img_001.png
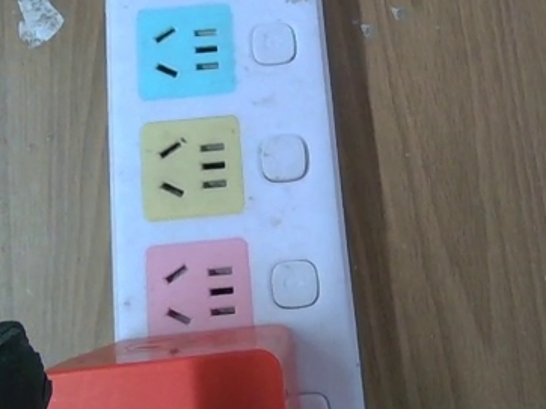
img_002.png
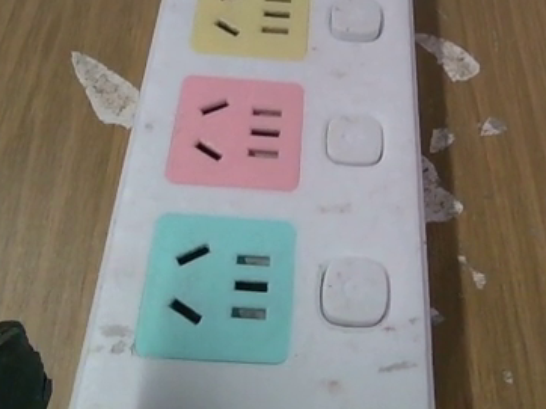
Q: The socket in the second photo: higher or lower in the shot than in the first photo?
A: lower
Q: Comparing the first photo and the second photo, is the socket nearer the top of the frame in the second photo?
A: no
